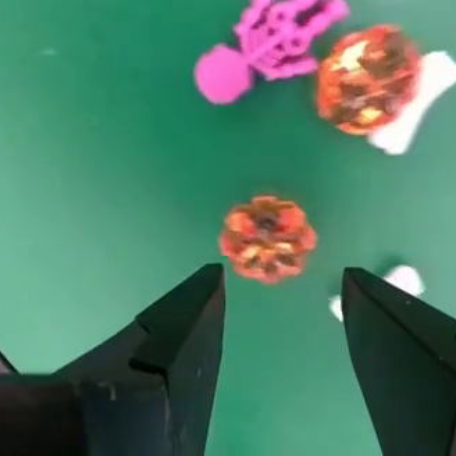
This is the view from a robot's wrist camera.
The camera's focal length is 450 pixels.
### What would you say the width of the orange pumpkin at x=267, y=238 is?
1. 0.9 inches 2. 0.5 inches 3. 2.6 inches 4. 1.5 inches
1

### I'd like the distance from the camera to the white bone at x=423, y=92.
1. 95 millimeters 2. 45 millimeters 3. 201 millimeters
1

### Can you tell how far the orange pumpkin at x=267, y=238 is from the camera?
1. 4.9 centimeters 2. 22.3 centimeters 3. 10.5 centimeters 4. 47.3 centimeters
3

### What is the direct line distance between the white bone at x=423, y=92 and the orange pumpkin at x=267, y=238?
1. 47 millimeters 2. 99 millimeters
1

